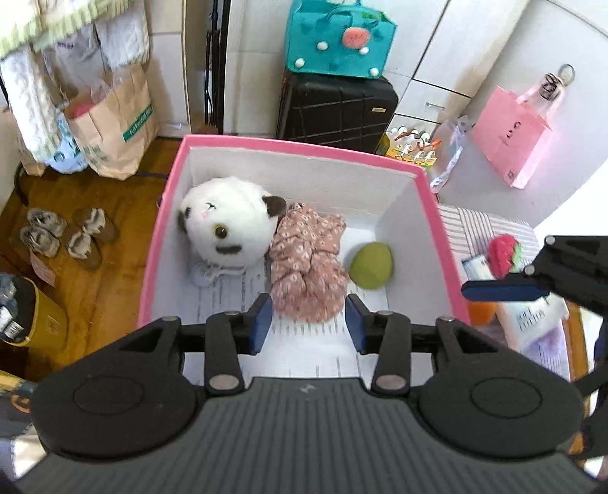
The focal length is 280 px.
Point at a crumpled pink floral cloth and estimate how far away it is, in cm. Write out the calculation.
Pixel: (307, 273)
Opposite edges: (305, 204), (311, 323)
Size in pixels = √((311 − 305)² + (323 − 204)²) = 119 px
Real size ≈ 10.7 cm
Distance = focal length × real size ÷ size in pixels = 280 × 10.7 ÷ 119 = 25.2 cm
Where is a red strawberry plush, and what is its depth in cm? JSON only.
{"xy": [501, 254], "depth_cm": 30.6}
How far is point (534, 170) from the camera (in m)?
0.714
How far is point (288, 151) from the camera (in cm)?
21.4
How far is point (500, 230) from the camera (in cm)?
38.8
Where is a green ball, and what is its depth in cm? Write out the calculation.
Pixel: (370, 267)
Opposite edges: (359, 287), (386, 244)
Size in pixels = √((386 − 359)² + (287 − 244)²) = 51 px
Real size ≈ 5.0 cm
Distance = focal length × real size ÷ size in pixels = 280 × 5.0 ÷ 51 = 27.5 cm
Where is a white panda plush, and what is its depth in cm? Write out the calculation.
Pixel: (228, 224)
Opposite edges: (188, 240), (286, 206)
Size in pixels = √((286 − 188)² + (240 − 206)²) = 104 px
Real size ≈ 7.8 cm
Distance = focal length × real size ÷ size in pixels = 280 × 7.8 ÷ 104 = 21.0 cm
